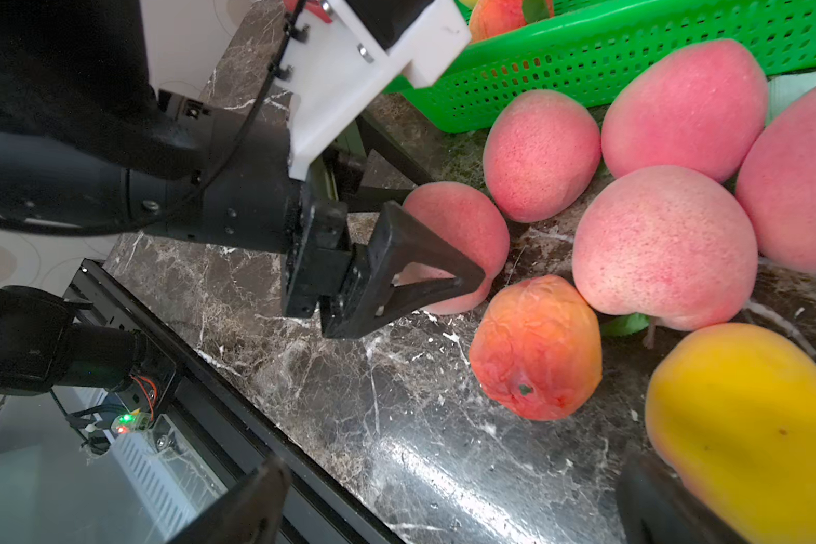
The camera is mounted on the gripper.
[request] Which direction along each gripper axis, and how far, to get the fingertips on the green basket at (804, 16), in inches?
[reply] 7.0 inches to the right; 4.7 inches up; 6.1 inches forward.
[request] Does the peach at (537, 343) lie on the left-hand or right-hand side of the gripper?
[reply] Right.
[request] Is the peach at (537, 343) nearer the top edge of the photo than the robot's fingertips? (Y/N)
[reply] Y.
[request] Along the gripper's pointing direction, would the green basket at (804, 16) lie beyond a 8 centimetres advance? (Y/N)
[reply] Y.
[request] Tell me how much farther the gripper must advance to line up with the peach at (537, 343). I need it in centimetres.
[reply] 7.4 centimetres.
